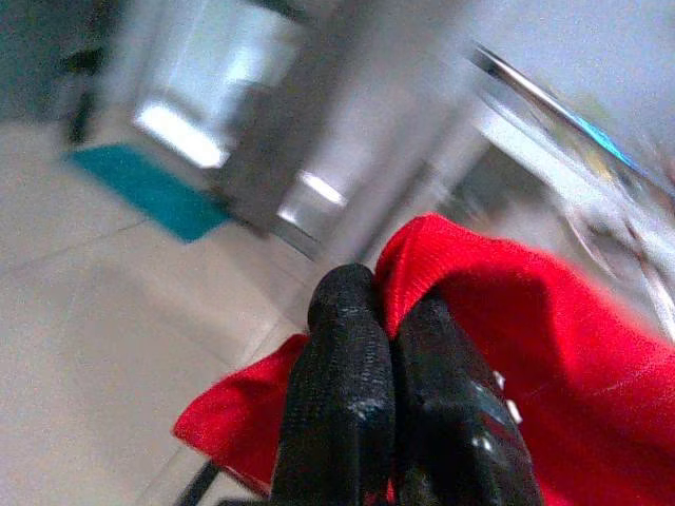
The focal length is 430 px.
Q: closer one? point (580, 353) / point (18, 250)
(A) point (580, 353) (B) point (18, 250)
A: A
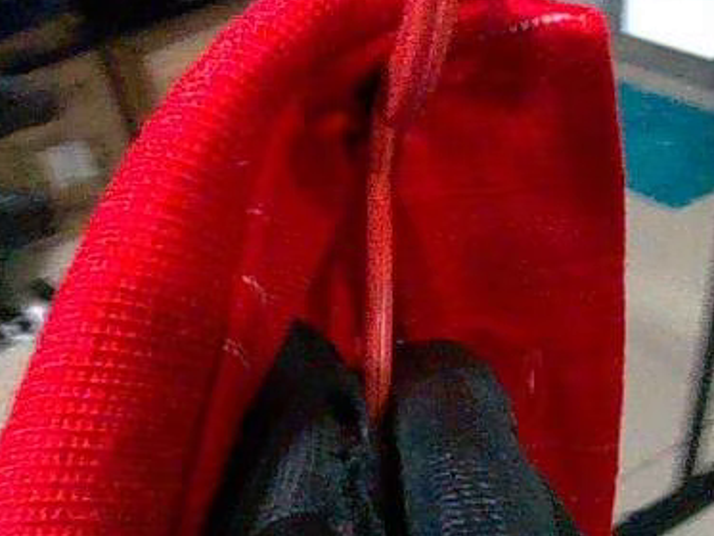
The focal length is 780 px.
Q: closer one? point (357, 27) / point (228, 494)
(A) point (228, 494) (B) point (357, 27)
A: A
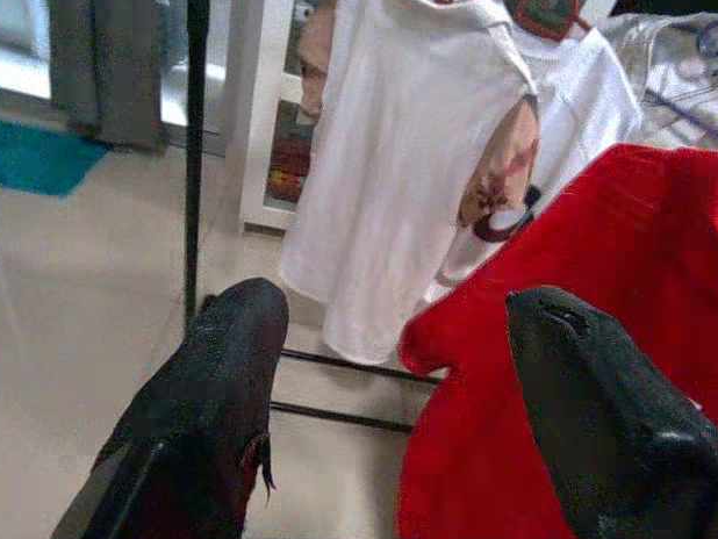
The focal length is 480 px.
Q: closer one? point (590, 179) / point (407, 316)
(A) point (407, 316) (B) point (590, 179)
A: B
